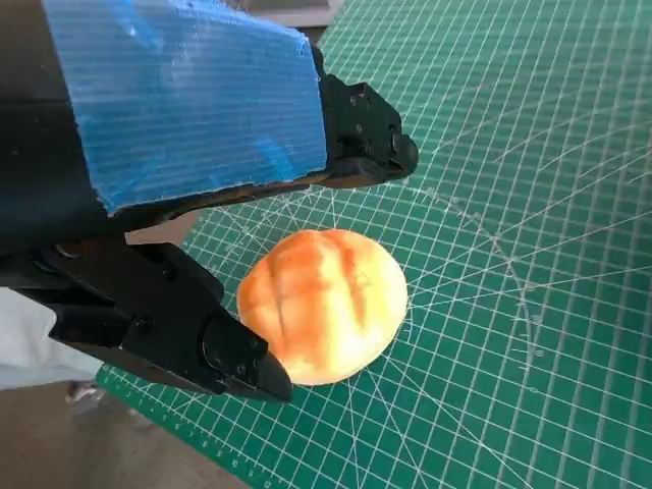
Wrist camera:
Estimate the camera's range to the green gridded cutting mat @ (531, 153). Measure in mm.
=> 223 millimetres.
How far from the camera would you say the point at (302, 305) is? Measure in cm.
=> 16.4 centimetres.
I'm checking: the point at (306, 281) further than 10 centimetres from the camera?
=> Yep.
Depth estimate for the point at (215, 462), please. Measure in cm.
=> 18.8 centimetres.
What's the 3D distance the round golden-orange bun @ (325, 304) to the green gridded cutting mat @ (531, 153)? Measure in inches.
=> 6.0 inches.
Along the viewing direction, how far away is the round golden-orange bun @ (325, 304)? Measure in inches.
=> 6.4 inches.
